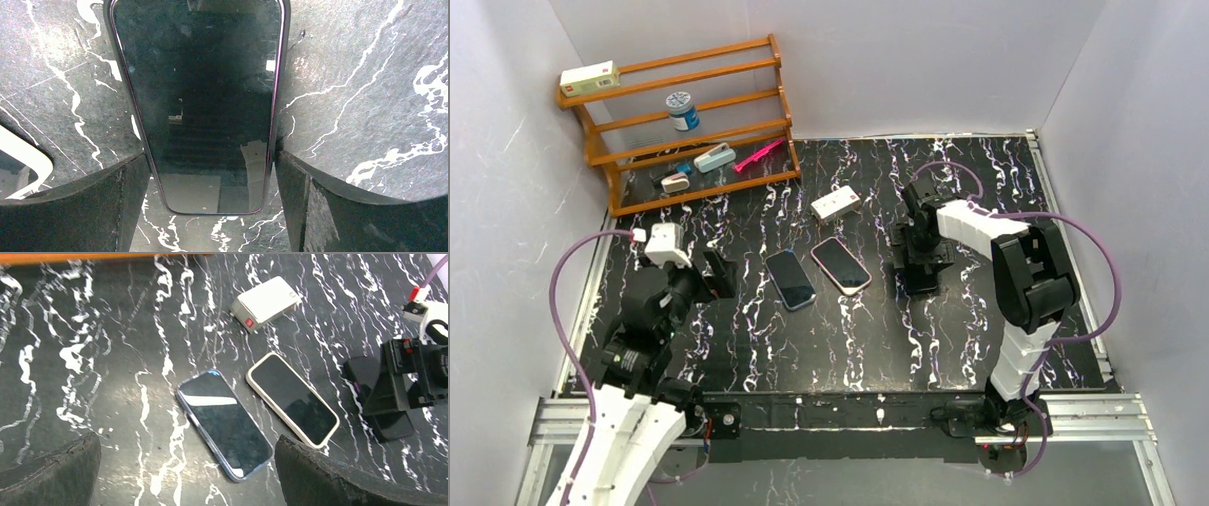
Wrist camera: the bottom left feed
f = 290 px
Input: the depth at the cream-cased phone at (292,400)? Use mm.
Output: Around 431 millimeters.
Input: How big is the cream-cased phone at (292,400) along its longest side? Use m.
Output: Probably 0.150 meters.
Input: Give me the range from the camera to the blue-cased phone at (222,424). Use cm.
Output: I'd say 38.6 centimeters.
